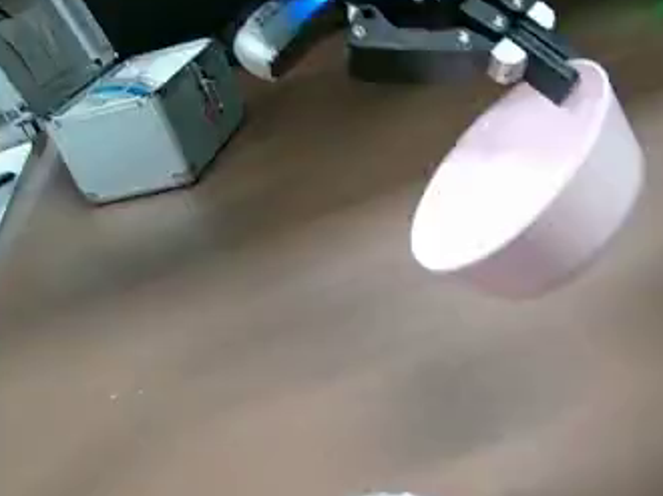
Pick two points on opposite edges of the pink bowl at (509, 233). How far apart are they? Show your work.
Physical size ~ 11.1 cm
Edge pixels: (450, 273), (619, 104)
Size in the image = sqrt((619 - 450)**2 + (273 - 104)**2) = 239 px
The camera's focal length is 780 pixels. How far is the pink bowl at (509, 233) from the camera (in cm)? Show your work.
Depth = focal length * physical size / size in the image = 780 * 11.1 / 239 = 36.2 cm
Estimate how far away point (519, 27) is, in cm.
40.5
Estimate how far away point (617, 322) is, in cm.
53.8
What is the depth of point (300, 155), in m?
0.971
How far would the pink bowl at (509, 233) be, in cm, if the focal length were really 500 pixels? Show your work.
Depth = focal length * physical size / size in the image = 500 * 11.1 / 239 = 23.2 cm
